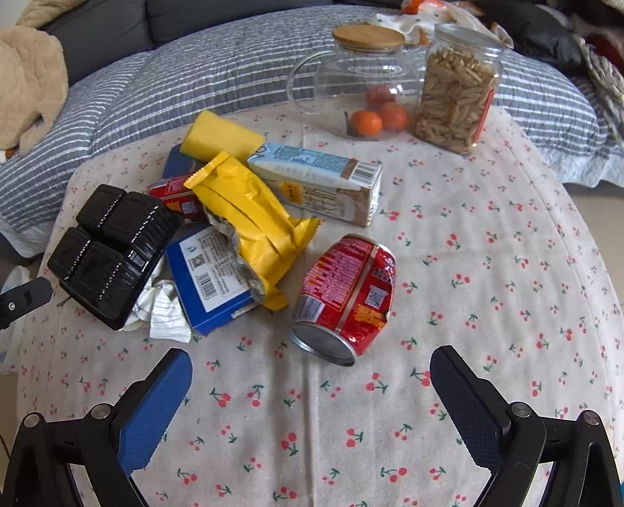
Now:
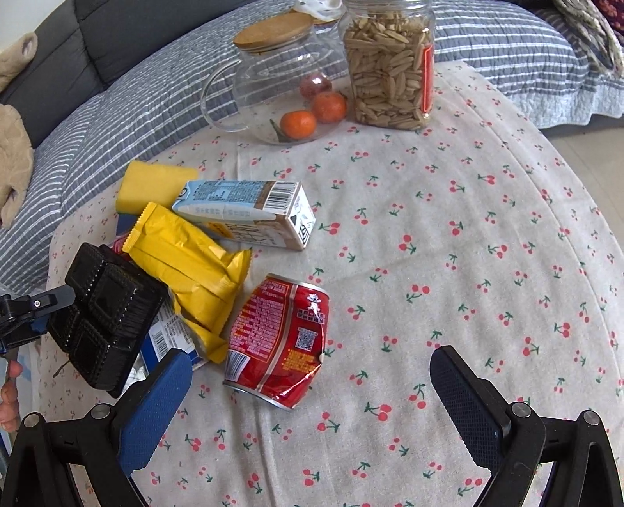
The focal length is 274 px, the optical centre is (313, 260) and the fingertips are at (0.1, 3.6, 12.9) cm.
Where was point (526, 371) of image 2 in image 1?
[539, 360]
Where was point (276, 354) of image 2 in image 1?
[348, 305]
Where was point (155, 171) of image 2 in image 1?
[227, 126]
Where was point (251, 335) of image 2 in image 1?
[324, 286]
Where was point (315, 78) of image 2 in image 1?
[392, 88]
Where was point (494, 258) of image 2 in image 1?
[519, 267]
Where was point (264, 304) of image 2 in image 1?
[343, 259]
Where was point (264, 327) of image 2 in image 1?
[337, 281]
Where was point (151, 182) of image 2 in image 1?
[223, 134]
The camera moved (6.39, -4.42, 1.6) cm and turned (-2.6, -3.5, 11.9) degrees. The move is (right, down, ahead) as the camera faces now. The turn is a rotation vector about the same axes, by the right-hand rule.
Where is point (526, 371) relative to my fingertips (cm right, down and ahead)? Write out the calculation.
Match in image 1: (539, 360)
Lens distortion: too large to triangulate
Depth by eye: about 13.9 cm
Right of the camera: about 15.2 cm
Down from the camera: about 7.9 cm
Offset = (right, down, depth) - fingertips = (15.2, 7.9, 13.9) - (0.1, 3.6, 12.9) = (15.1, 4.3, 1.0) cm
Between the fingers? no
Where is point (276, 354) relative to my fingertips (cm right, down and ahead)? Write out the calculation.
Match in image 1: (348, 305)
Lens distortion: small
Without the rotation = (348, 305) rotated by (2.6, 3.5, -11.9) degrees = (372, 283)
Parallax in x = 372 - 276 = 96 px
Pixels from centre = 372 - 313 = 59 px
Depth = (focal length * move right - pixels from centre * move ahead) / parallax = (274 * 6.39 - 59 * 1.6) / 96 = (1750.86 - 94.4) / 96 = 1656.46 / 96 = 17.3 cm
Right of the camera: about -2.4 cm
Down from the camera: about 6.2 cm
Offset = (right, down, depth) - fingertips = (-2.4, 6.2, 17.3) - (0.1, 3.6, 12.9) = (-2.5, 2.6, 4.4) cm
Between the fingers? no
